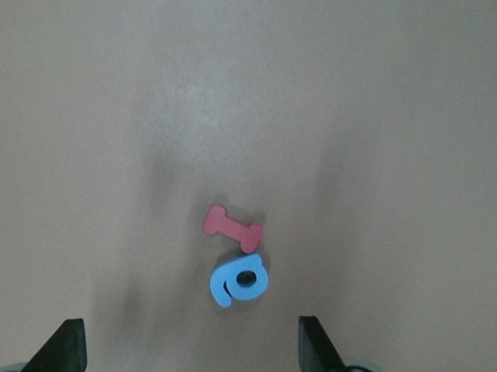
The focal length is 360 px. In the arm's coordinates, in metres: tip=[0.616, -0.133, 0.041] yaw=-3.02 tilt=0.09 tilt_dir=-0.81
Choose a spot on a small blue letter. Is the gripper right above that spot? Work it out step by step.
Small blue letter: pixel (240, 280)
Spot straight below the gripper: (201, 289)
Offset right in the picture ≈ 0.023 m
Offset up in the picture ≈ 0.005 m
Picture right, in the arm's axes = (cos(yaw), sin(yaw)) = (cos(-3.02), sin(-3.02)) = (-0.993, -0.121)
Picture up, in the arm's axes = (-sin(yaw), cos(yaw)) = (0.121, -0.993)
Move = offset right × picture right + offset up × picture up = 0.023 × (-0.993, -0.121) + 0.005 × (0.121, -0.993) = (-0.022, -0.008) m
Goal = tip + move = (0.616, -0.133) + (-0.022, -0.008) = (0.594, -0.141) m
Distance to move = √((-0.022)² + (-0.008)²) = 0.023 m
Lined up (within 0.02 m)? 0.023 ≥ 0.02, so no
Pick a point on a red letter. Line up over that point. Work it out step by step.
Red letter: pixel (232, 227)
Spot straight below the gripper: (201, 289)
Offset right in the picture ≈ 0.019 m
Offset up in the picture ≈ 0.038 m
Picture right, in the arm's axes = (cos(yaw), sin(yaw)) = (cos(-3.02), sin(-3.02)) = (-0.993, -0.121)
Picture up, in the arm's axes = (-sin(yaw), cos(yaw)) = (0.121, -0.993)
Move = offset right × picture right + offset up × picture up = 0.019 × (-0.993, -0.121) + 0.038 × (0.121, -0.993) = (-0.014, -0.040) m
Goal = tip + move = (0.616, -0.133) + (-0.014, -0.040) = (0.602, -0.173) m
Distance to move = √((-0.014)² + (-0.040)²) = 0.042 m
Lined up before the move (within 0.02 m)? 0.042 ≥ 0.02, so no
